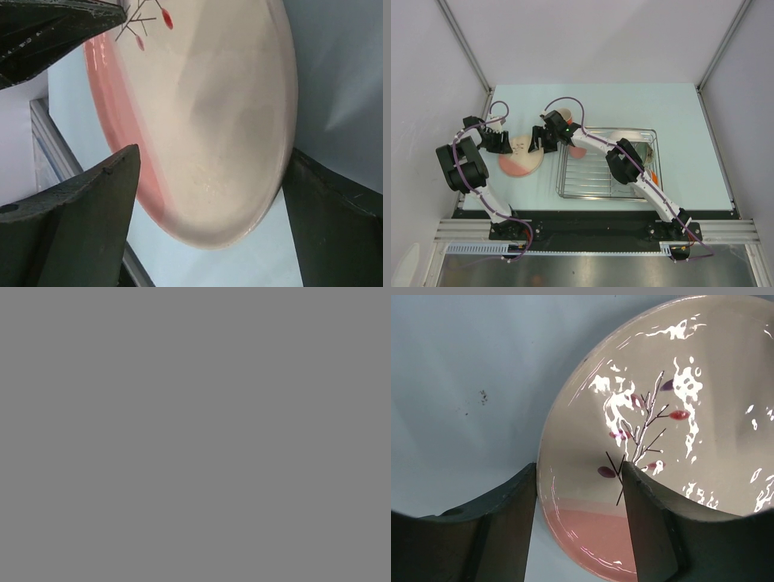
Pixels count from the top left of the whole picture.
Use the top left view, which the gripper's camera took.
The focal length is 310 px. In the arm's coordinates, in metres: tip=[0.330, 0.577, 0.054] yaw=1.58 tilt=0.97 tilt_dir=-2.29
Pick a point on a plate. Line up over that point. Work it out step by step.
Plate: pixel (208, 80)
Going straight down, the gripper lands at: (232, 140)
Offset right in the picture ≈ -0.017 m
Offset up in the picture ≈ 0.029 m
Picture right, in the arm's axes = (cos(yaw), sin(yaw)) = (cos(1.58), sin(1.58)) = (-0.009, 1.000)
Picture up, in the arm's axes = (-sin(yaw), cos(yaw)) = (-1.000, -0.009)
Move = offset right · picture right + offset up · picture up = -0.017 · (-0.009, 1.000) + 0.029 · (-1.000, -0.009) = (-0.029, -0.017) m
New position = tip + move = (0.330, 0.577) + (-0.029, -0.017) = (0.301, 0.560) m
Length of the move = √((-0.029)² + (-0.017)²) = 0.034 m
Lined up before moving (within 0.02 m)? 0.034 ≥ 0.02, so no
